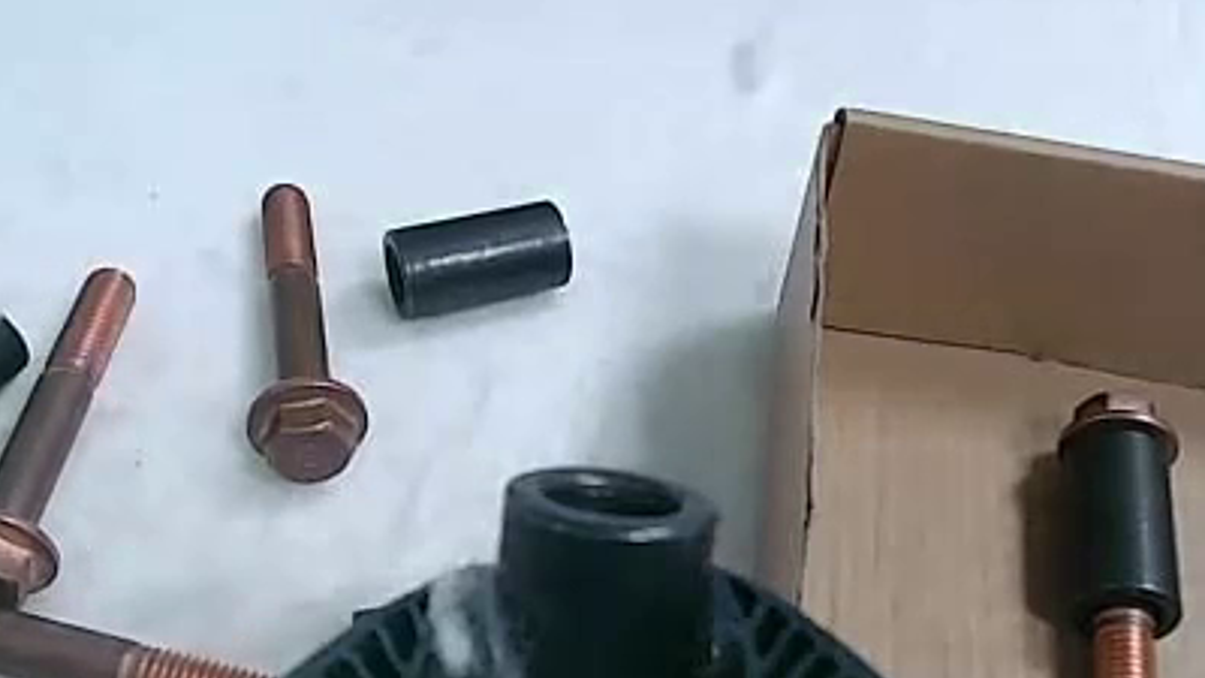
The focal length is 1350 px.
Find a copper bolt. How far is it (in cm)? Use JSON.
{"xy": [293, 323], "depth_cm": 25.5}
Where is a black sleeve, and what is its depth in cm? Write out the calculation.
Pixel: (474, 260)
Opposite edges: (390, 277), (571, 243)
Size in the image = √((571 - 390)² + (277 - 243)²) = 184 px
Actual size ≈ 3.7 cm
Distance = focal length · actual size / size in the image = 1350 · 3.7 / 184 = 27.1 cm
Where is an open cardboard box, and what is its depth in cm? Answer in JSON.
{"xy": [1161, 233], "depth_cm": 25.3}
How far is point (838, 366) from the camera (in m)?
0.275
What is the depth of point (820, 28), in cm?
36.9
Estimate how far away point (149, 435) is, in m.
0.247
